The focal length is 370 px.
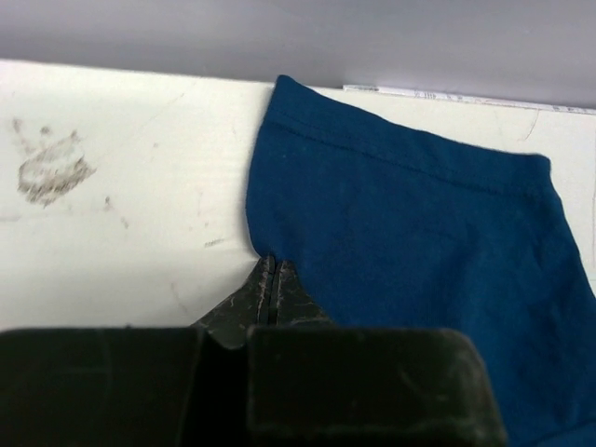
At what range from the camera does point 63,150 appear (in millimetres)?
148

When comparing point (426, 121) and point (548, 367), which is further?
point (426, 121)

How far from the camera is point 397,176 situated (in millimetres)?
178

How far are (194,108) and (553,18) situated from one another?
0.18 meters

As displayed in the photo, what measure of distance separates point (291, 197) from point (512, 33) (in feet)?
0.47

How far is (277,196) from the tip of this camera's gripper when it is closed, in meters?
0.03

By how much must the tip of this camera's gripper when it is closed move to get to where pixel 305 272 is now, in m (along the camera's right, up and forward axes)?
(0.012, -0.002, 0.002)

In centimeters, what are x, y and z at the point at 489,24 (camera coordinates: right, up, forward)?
(9.7, 9.9, 17.6)

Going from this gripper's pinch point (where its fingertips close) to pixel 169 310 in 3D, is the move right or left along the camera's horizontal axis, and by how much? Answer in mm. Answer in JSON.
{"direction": "left", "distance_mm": 41}

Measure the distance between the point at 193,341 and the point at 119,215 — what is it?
0.12 m

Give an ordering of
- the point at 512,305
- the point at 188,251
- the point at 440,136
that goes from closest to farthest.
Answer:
1. the point at 188,251
2. the point at 512,305
3. the point at 440,136

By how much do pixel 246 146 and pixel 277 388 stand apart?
14.7 centimetres

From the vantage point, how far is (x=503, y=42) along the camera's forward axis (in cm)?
18.9

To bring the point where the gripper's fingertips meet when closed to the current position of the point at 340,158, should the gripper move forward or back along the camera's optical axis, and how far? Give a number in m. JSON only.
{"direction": "forward", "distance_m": 0.024}

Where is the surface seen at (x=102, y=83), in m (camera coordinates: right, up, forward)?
(-0.084, 0.064, 0.161)

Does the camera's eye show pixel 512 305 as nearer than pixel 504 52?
Yes

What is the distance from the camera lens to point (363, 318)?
0.495ft

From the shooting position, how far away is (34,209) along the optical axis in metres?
0.14

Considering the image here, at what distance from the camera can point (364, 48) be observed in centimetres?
18.5

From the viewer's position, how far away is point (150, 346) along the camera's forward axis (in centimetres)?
3.4

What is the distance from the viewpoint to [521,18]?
0.17 metres

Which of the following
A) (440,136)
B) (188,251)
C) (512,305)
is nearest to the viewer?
(188,251)

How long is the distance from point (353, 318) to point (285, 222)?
4.9 centimetres

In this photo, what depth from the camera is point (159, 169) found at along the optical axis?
155 millimetres

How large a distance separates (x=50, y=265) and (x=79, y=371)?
0.12 meters

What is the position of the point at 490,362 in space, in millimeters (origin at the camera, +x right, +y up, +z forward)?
(87, -59, 157)
